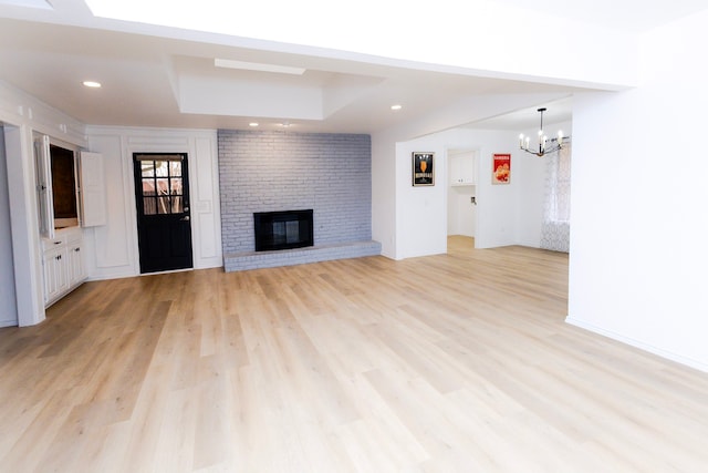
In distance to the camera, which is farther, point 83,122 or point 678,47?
point 83,122

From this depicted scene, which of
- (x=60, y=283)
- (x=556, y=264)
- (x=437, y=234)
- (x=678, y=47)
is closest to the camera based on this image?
(x=678, y=47)

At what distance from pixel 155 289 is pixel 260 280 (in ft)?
4.72

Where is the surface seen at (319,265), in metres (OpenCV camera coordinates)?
(-0.62, 0.51, 6.57)

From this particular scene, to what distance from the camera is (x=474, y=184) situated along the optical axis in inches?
358

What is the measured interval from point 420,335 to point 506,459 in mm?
1592

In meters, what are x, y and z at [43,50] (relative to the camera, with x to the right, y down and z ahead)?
(-2.23, -1.33, 2.66)

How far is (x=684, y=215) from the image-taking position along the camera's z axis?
2.75m

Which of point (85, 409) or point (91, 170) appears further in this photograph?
point (91, 170)

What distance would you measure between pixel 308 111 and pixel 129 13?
415 cm

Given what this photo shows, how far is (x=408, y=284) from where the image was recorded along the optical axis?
17.2 feet

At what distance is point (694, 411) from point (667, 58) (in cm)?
249

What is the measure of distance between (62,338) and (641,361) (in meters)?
4.98

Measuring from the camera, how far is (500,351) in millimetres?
3039

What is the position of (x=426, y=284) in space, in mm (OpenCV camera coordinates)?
(1019, 669, 5211)

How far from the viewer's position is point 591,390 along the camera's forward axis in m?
2.44

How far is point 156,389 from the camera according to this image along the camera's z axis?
2561mm

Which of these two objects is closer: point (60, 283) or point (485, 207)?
point (60, 283)

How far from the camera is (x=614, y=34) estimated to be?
2.87 metres

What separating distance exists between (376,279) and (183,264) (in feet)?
11.3

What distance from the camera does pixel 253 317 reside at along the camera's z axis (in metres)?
4.00

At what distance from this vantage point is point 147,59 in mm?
2885

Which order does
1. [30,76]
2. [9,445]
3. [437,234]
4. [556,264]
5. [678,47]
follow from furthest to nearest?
1. [437,234]
2. [556,264]
3. [30,76]
4. [678,47]
5. [9,445]
